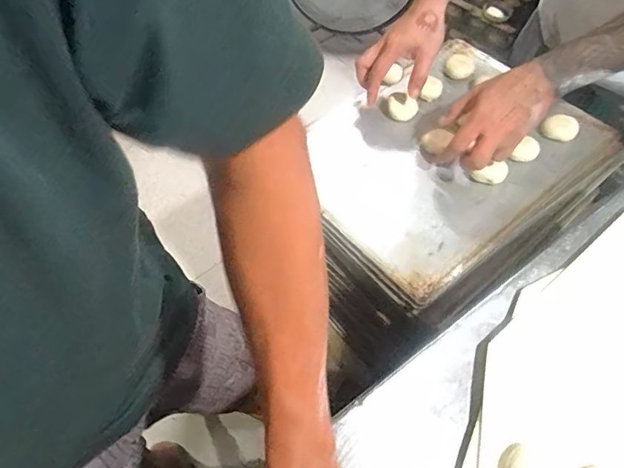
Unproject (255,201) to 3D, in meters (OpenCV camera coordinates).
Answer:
(-0.036, -0.021, 0.298)

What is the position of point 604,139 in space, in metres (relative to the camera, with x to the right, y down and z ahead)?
(0.449, -0.145, 0.717)

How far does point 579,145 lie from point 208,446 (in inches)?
40.38

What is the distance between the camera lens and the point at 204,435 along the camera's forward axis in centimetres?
115.1

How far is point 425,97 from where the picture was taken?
0.759m

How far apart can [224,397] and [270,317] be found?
461 millimetres

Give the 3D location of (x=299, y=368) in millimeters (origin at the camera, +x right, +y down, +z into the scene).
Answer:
(-9, 95, 328)

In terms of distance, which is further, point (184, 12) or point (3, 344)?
point (3, 344)

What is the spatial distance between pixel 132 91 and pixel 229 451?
44.28 inches

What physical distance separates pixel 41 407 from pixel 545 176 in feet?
2.189

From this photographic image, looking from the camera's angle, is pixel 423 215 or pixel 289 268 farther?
pixel 423 215

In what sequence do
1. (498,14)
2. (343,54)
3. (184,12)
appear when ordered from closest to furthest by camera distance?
(184,12) < (498,14) < (343,54)

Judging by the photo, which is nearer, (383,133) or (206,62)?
(206,62)

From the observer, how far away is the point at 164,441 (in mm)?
1129

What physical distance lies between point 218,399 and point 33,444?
0.417 metres

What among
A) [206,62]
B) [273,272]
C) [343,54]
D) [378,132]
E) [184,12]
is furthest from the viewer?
[343,54]

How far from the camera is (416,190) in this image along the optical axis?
0.669 metres

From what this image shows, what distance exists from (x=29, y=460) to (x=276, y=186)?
0.259 m

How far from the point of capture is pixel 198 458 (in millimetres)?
1127

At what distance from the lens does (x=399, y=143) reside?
0.737 metres

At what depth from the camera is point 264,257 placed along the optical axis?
0.310 metres

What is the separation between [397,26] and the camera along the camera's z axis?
2.148ft

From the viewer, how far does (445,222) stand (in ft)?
2.071
